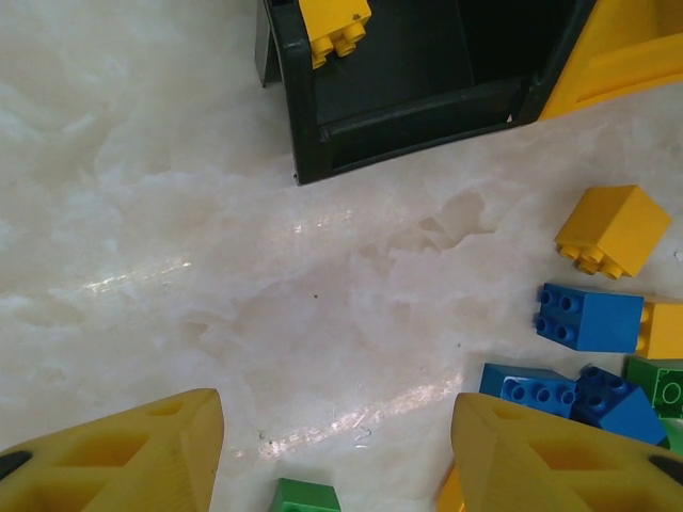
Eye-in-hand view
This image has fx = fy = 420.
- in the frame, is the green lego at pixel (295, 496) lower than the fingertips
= Yes
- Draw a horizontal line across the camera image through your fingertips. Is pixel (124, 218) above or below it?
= Above
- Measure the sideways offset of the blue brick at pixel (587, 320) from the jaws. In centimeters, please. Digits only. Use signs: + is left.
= -13.2
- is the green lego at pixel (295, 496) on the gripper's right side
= No
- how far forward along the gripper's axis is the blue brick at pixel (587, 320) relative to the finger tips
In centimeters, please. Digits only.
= 11.5
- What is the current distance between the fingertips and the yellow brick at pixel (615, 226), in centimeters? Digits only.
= 19.8
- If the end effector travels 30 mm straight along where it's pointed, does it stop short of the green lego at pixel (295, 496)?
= Yes
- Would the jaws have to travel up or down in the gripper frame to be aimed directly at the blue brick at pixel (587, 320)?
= down
